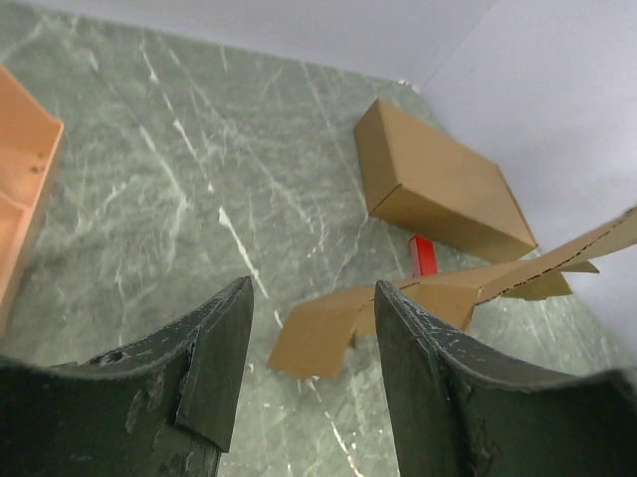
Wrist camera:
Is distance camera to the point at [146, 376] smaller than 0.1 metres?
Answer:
yes
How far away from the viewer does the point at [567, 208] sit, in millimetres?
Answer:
723 millimetres
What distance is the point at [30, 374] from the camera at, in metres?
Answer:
0.040 metres
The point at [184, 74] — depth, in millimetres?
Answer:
459 millimetres
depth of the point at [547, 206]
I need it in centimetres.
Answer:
74.6 centimetres
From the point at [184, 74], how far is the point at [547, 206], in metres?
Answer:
0.680 metres
